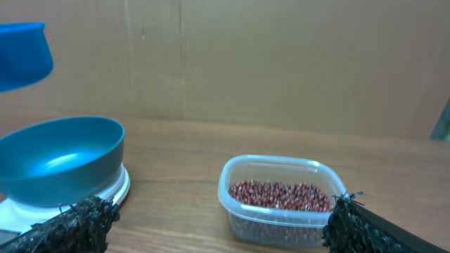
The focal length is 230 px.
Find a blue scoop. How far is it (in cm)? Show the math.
Location: (25, 55)
Edges: (26, 23), (26, 84)
Span in pixels = 84 − 23 = 61 px
Physical span ≈ 5.2 cm
Depth = focal length × physical span / span in pixels = 230 × 5.2 / 61 = 19.6 cm
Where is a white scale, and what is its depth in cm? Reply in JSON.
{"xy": [21, 215], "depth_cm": 28.2}
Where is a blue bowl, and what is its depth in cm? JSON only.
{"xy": [61, 154], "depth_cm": 37.8}
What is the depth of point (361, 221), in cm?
7.7
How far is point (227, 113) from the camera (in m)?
0.630
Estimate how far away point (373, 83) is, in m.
0.558
